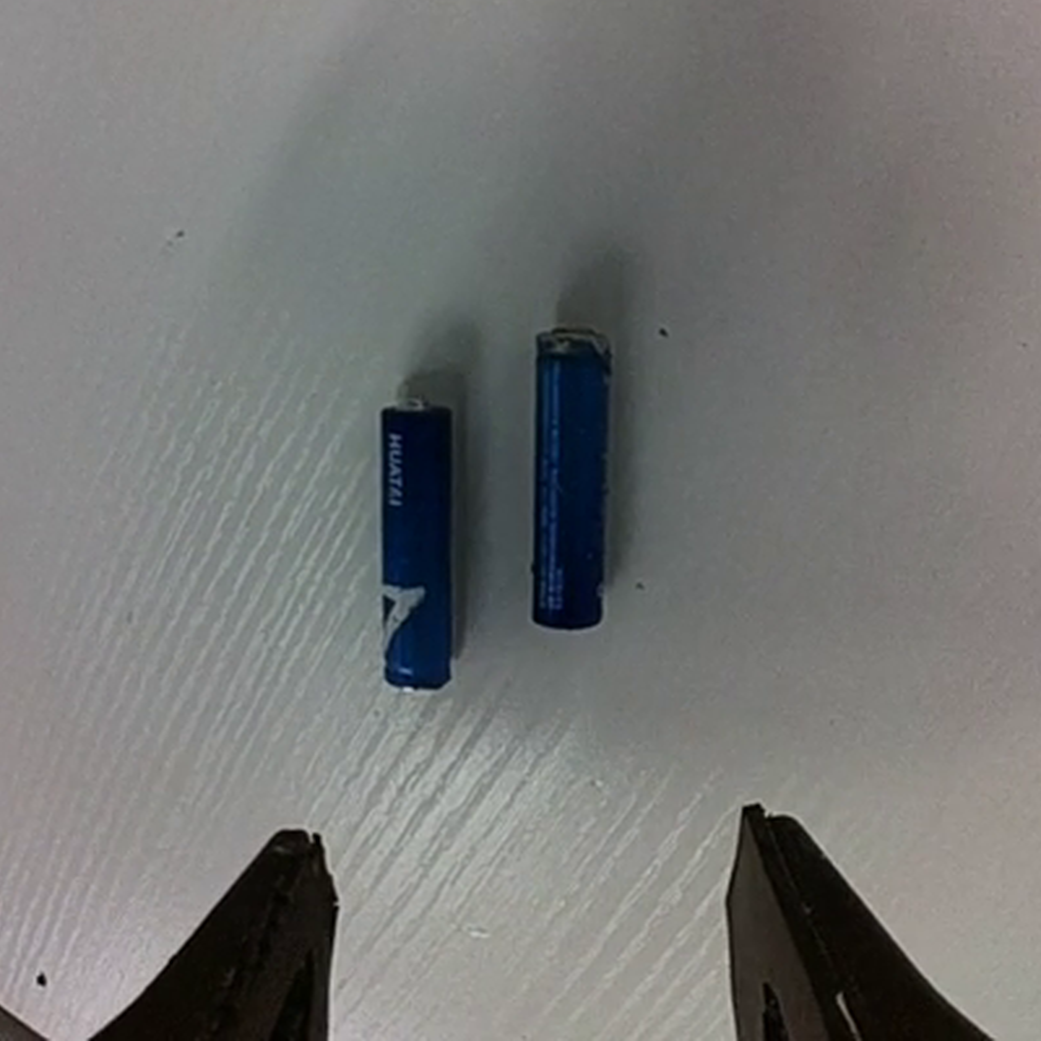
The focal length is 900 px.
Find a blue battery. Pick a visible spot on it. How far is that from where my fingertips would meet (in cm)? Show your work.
Where the fingertips would meet: pixel (529, 874), depth: about 9.3 cm
Blue battery: pixel (573, 357), depth: about 12.2 cm
Forward = object depth - fingertip depth = 12.2 - 9.3 = 2.9 cm
Right of the fingertips: about 0.6 cm
Down from the fingertips: about -6.0 cm
Straight-line distance = sqrt(forward^2 + right^2 + down^2) = sqrt(2.9^2 + 0.6^2 + (-6.0)^2) = 6.7 cm
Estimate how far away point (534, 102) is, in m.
0.13
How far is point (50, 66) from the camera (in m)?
0.14
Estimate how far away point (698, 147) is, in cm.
12.6
